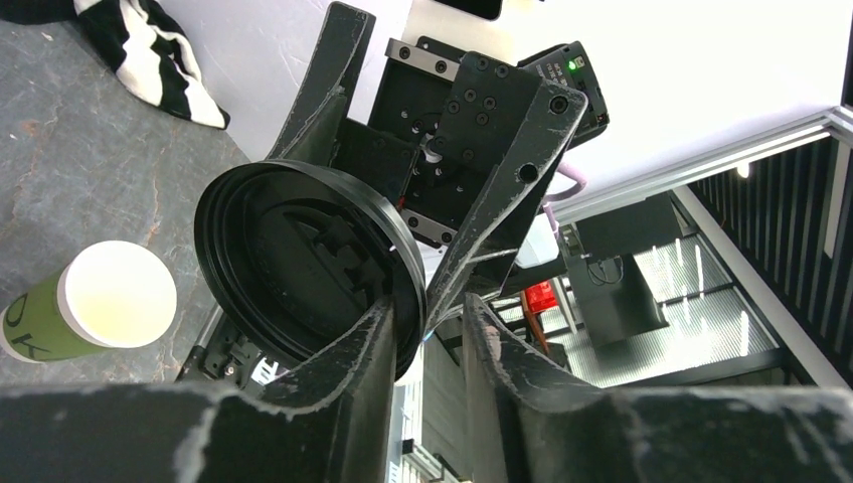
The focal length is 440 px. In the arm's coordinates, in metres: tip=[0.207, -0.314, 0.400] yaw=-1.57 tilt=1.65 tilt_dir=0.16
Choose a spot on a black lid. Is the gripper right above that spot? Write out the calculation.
Black lid: pixel (306, 249)
Where the gripper would land: (428, 297)
Gap right in the image ≈ -0.027 m
Gap up in the image ≈ 0.016 m
Image right, in the arm's axes = (cos(yaw), sin(yaw)) = (cos(-1.57), sin(-1.57)) = (0.001, -1.000)
Image up, in the arm's axes = (-sin(yaw), cos(yaw)) = (1.000, 0.001)
Move = gap right × image right + gap up × image up = -0.027 × (0.001, -1.000) + 0.016 × (1.000, 0.001) = (0.016, 0.027) m
New position = tip + move = (0.207, -0.314) + (0.016, 0.027) = (0.223, -0.287) m
Length of the move = √(0.016² + 0.027²) = 0.031 m
Lined up (within 0.02 m)? 0.031 ≥ 0.02, so no
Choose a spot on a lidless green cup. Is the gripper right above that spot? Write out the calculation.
Lidless green cup: pixel (102, 306)
Where the gripper would land: (428, 297)
Gap right in the image ≈ 0.005 m, ignoring height (the point only appears left of the landing spot because of the viewpoint)
Gap up in the image ≈ 0.117 m, ignoring height (the point only appears below the landing spot because of the viewpoint)
Image right, in the arm's axes = (cos(yaw), sin(yaw)) = (cos(-1.57), sin(-1.57)) = (0.001, -1.000)
Image up, in the arm's axes = (-sin(yaw), cos(yaw)) = (1.000, 0.001)
Move = gap right × image right + gap up × image up = 0.005 × (0.001, -1.000) + 0.117 × (1.000, 0.001) = (0.117, -0.005) m
New position = tip + move = (0.207, -0.314) + (0.117, -0.005) = (0.324, -0.319) m
Length of the move = √(0.117² + (-0.005)²) = 0.117 m
Lined up (within 0.02 m)? 0.117 ≥ 0.02, so no
